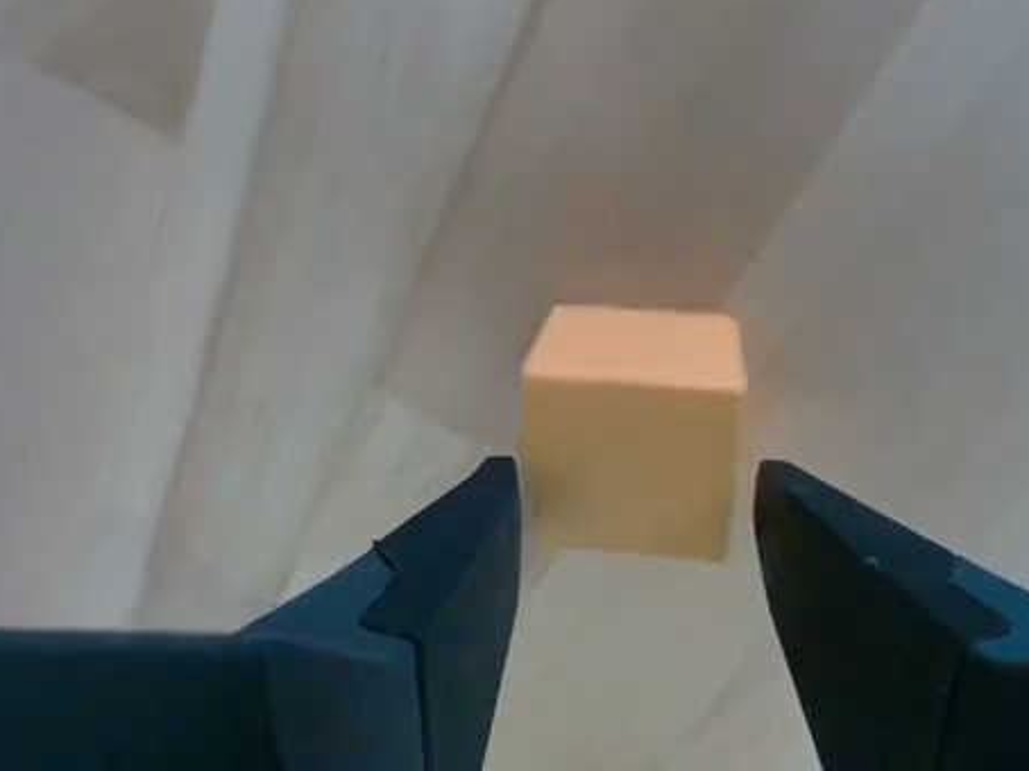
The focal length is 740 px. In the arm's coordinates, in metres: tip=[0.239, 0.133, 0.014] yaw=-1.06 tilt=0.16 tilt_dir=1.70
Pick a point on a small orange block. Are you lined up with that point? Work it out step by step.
Small orange block: pixel (631, 427)
Going straight down, the gripper lands at: (641, 499)
Error right in the picture ≈ -0.001 m
Error up in the picture ≈ 0.014 m
Picture right, in the arm's axes = (cos(yaw), sin(yaw)) = (cos(-1.06), sin(-1.06)) = (0.489, -0.872)
Picture up, in the arm's axes = (-sin(yaw), cos(yaw)) = (0.872, 0.489)
Move = error right * picture right + error up * picture up = -0.001 * (0.489, -0.872) + 0.014 * (0.872, 0.489) = (0.012, 0.008) m
New position = tip + move = (0.239, 0.133) + (0.012, 0.008) = (0.251, 0.141) m
Length of the move = sqrt(0.012^2 + 0.008^2) = 0.014 m
Lined up (within 0.02 m)? 0.014 < 0.02, so yes
